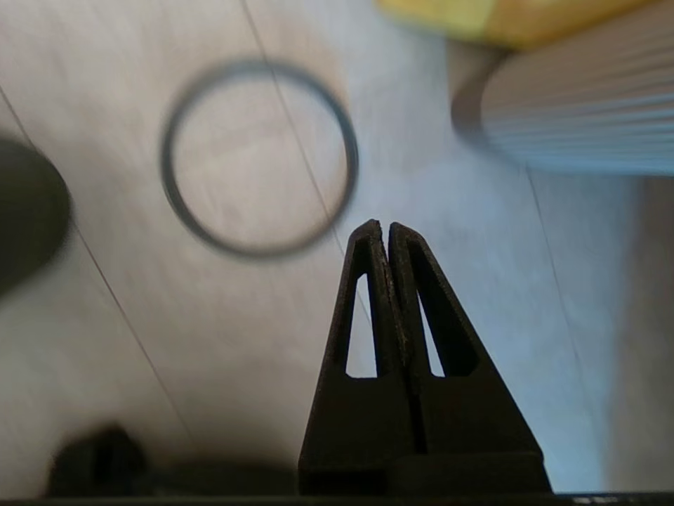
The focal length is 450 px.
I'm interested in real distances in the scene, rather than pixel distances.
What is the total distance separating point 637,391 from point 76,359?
2.931 feet

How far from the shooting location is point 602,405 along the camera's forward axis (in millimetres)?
762

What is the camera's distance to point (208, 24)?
1.794ft

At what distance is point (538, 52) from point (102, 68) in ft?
1.601

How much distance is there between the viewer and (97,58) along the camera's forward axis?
535 mm

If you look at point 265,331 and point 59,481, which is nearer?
point 59,481

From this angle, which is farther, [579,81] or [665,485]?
[665,485]

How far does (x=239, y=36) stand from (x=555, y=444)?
80.1 centimetres

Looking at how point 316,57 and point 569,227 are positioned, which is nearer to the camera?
point 316,57

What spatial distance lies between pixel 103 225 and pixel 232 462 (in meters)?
0.384

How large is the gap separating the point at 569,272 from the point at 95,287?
69.0cm

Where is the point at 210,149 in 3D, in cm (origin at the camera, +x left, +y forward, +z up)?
(16.1, 57.8, 13.1)

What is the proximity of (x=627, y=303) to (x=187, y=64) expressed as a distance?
2.474 feet

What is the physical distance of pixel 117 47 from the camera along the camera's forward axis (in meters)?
0.537

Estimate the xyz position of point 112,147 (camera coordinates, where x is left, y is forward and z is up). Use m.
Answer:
(0.275, 0.560, 0.129)

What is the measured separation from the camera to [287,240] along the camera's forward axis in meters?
0.619

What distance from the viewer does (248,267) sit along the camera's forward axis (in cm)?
61.8

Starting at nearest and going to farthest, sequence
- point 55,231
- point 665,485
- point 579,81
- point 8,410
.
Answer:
point 579,81, point 55,231, point 8,410, point 665,485

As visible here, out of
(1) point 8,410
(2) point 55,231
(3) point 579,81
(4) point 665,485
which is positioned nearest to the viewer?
(3) point 579,81

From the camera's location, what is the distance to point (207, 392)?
2.127ft

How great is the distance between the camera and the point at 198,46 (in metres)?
0.550

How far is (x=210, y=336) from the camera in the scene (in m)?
0.632

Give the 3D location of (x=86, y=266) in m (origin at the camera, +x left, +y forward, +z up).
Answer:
(0.322, 0.587, -0.017)
